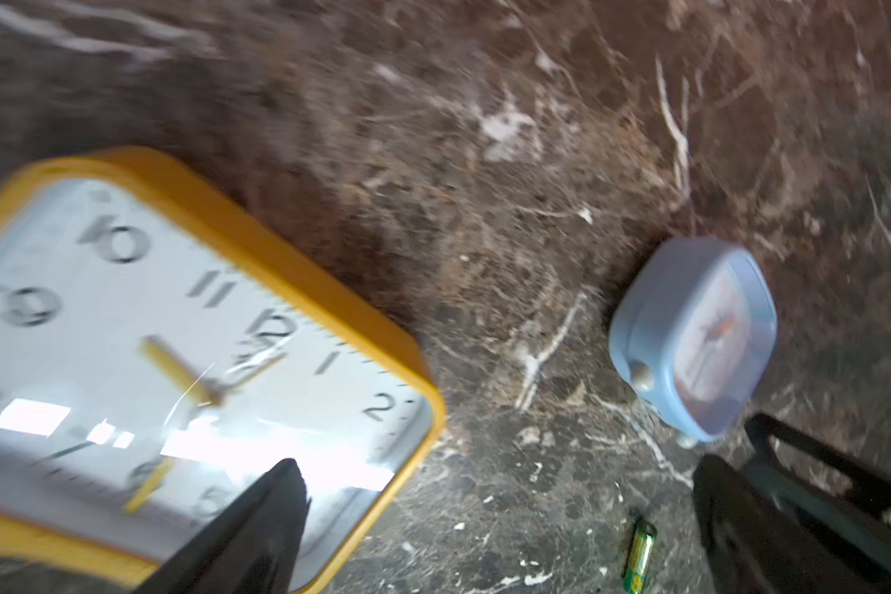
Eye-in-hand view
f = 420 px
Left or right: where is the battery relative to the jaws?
right
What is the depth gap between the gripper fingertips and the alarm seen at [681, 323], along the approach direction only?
10.3cm
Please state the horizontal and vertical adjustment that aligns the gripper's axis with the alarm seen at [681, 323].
9.1cm to the right, then 3.8cm down
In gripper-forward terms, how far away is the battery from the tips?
11.1cm
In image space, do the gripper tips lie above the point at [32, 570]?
yes
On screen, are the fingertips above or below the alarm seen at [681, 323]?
below
